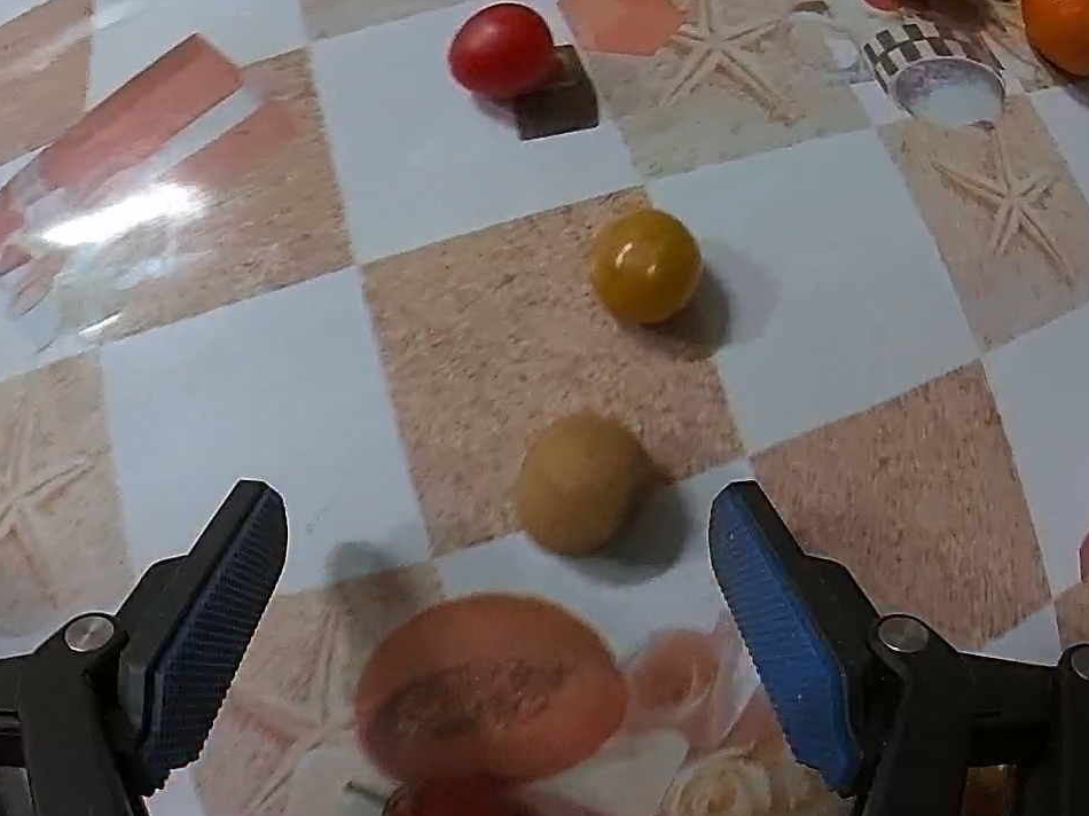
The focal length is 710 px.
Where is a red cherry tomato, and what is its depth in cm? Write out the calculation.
Position in the image: (499, 56)
Opposite edges: (452, 74), (548, 30)
Size in pixels = √((548 - 452)² + (74 - 30)²) = 106 px
Real size ≈ 2.4 cm
Distance from the camera = focal length × real size / size in pixels = 710 × 2.4 / 106 = 16.1 cm
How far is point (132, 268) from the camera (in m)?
0.152
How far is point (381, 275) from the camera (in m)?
0.150
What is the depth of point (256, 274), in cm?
15.1
